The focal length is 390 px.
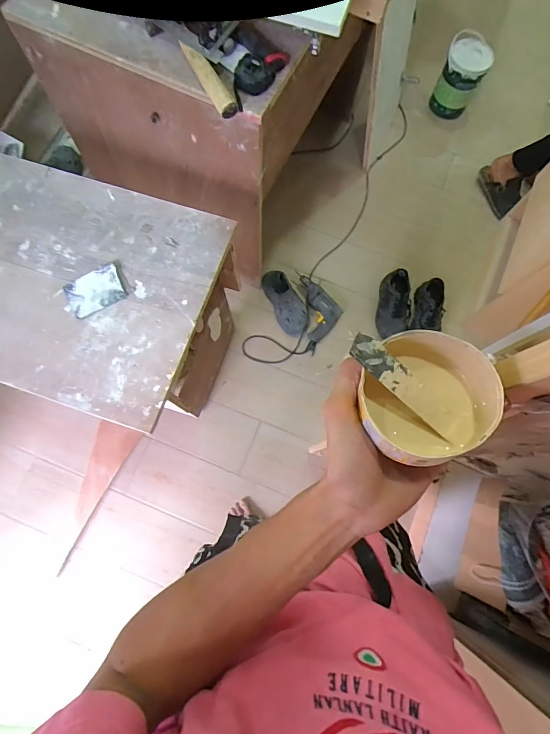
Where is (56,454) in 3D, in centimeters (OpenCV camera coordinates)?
(-72.8, 29.1, 128.9)

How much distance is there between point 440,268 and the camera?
1.56m

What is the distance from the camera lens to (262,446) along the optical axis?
134.4cm

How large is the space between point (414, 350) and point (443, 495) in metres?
1.12

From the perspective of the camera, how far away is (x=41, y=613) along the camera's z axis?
134.9 cm

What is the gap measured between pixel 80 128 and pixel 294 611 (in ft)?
4.22

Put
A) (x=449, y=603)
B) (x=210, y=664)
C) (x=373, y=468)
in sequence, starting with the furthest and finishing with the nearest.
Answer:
(x=449, y=603), (x=210, y=664), (x=373, y=468)

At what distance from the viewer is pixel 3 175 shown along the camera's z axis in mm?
892

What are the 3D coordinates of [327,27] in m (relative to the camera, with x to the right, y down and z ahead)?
(0.094, -0.607, 0.693)

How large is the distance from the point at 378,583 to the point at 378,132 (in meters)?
1.75

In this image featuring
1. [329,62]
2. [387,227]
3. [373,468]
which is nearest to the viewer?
[373,468]

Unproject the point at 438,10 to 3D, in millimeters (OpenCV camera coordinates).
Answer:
(780, -1699, 1847)

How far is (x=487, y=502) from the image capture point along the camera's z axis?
3.722ft

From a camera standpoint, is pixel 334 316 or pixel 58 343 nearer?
pixel 58 343

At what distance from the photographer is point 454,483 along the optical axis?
4.036 ft

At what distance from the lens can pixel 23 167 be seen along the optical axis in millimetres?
895

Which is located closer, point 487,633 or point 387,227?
point 487,633

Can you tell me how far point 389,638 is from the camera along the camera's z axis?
0.34 m

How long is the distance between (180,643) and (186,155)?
1020 millimetres

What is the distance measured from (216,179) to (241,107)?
0.795ft

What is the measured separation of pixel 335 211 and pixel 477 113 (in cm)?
89.5

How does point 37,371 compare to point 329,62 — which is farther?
point 329,62

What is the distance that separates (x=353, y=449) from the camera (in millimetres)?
262
